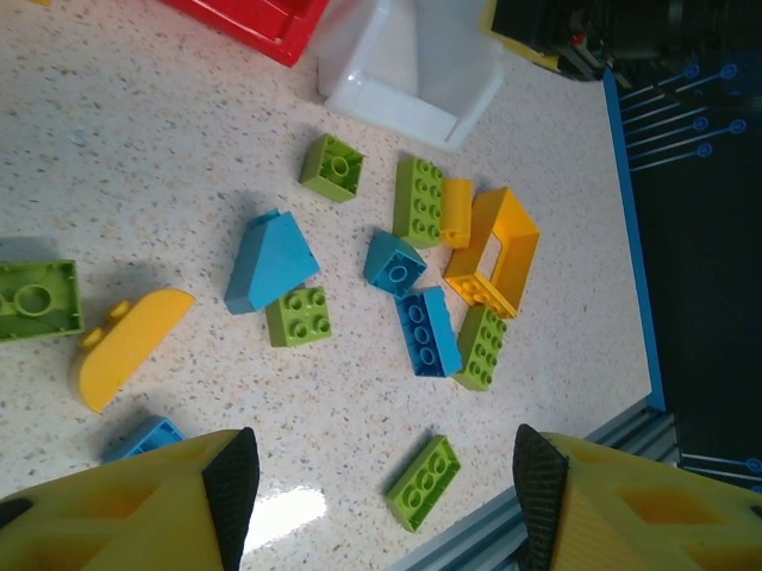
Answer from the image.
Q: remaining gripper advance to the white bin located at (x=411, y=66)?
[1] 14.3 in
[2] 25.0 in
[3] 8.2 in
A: 1
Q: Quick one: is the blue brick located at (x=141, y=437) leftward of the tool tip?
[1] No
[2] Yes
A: 2
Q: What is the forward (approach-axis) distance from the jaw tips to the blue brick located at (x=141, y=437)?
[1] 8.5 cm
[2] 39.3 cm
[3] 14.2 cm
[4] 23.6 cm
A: 1
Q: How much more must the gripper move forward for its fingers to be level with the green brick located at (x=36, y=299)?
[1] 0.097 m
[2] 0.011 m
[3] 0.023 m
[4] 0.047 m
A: 1
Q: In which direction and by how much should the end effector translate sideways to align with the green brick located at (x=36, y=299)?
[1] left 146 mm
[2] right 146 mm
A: 1
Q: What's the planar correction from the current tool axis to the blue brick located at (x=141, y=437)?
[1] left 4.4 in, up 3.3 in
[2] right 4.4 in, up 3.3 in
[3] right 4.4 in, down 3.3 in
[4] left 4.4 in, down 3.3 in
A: 4
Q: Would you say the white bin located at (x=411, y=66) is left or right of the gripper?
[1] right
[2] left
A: 1
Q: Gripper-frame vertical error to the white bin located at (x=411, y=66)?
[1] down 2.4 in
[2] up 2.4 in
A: 2
